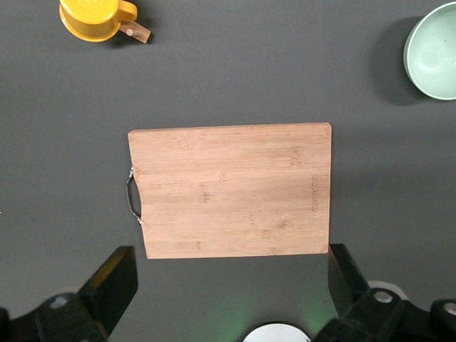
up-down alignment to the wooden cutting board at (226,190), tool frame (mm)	57 down
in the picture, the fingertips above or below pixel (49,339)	above
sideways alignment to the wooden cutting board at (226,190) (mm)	37 to the left
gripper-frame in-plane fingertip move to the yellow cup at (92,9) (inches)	7 to the left, then 8 up
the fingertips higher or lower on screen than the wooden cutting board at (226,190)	lower
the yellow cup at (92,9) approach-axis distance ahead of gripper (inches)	10
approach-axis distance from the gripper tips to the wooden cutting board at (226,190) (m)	0.39
